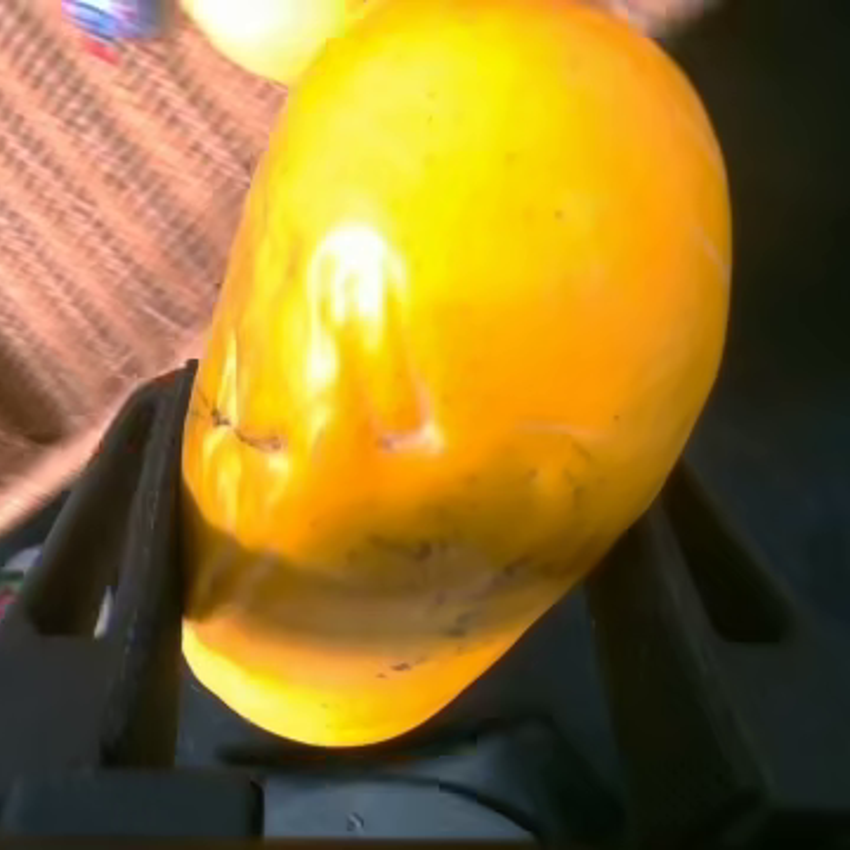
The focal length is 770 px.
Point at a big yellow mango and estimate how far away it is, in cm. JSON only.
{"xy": [459, 364], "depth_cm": 7.8}
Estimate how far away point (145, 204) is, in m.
0.253
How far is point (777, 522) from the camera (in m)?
0.231
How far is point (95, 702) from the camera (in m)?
0.078
